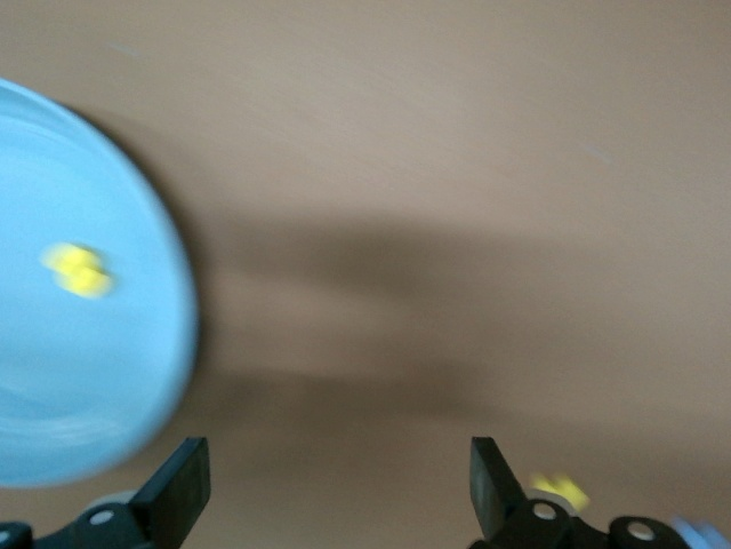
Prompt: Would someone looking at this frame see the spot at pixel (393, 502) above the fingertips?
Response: no

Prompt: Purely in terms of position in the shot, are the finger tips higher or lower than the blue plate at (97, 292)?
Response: lower

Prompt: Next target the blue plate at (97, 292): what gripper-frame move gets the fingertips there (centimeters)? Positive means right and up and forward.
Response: (-12.5, 5.1, 6.0)

